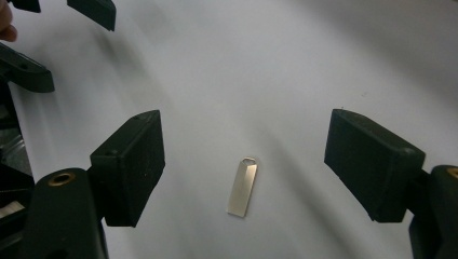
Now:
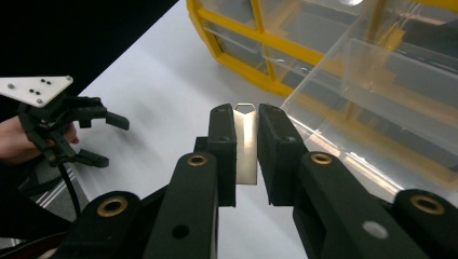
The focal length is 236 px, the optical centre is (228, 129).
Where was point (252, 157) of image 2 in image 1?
moved
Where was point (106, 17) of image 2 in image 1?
out of view
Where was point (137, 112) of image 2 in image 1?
[137, 11]
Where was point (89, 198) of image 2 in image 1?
[27, 145]
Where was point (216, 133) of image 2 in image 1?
on the gripper
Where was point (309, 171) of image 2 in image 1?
on the gripper
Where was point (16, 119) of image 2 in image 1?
out of view
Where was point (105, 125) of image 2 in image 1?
[79, 27]
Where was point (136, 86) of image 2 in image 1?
out of view
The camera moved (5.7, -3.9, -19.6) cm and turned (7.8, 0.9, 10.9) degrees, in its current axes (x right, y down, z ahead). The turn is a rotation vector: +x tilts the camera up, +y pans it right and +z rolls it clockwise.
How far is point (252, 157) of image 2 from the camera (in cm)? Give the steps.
Match in image 1: it moved, so can't triangulate
Depth by eye ≈ 9.7 cm
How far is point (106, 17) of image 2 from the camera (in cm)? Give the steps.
Match in image 1: out of view, so can't triangulate
Depth by eye ≈ 93.7 cm
